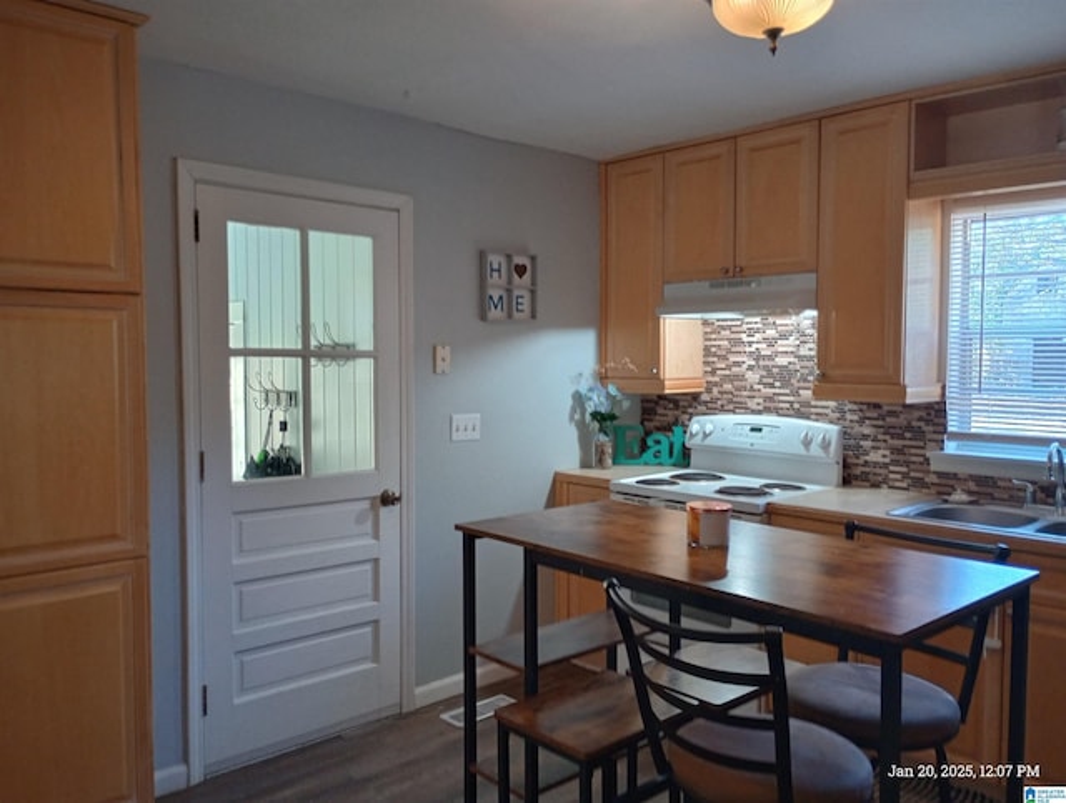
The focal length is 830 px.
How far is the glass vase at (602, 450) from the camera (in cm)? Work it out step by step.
Edge pixels: (603, 432), (603, 469)
True span ≈ 17.8 cm
Apparent span = 469 - 432 = 37 px
Distance = focal length × true span / apparent span = 830 × 17.8 / 37 = 399.3 cm
